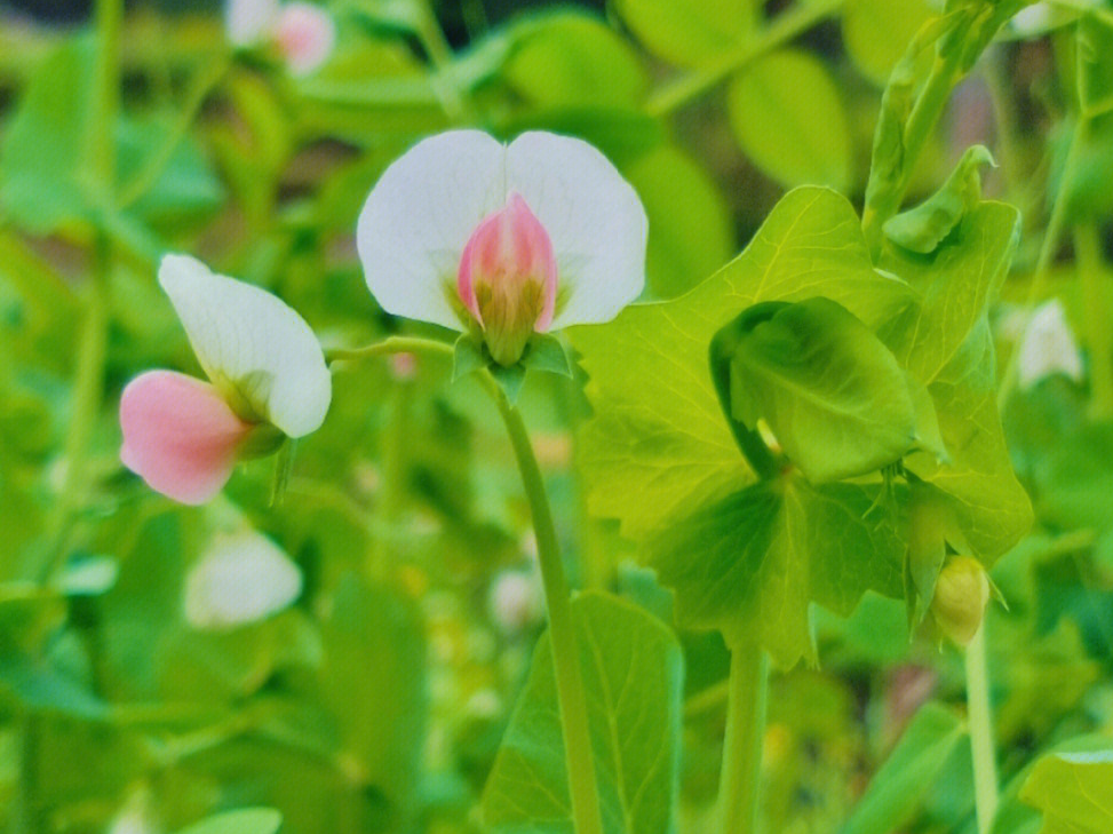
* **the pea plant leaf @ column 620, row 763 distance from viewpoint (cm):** 28.0
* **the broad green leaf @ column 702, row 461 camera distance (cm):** 25.9
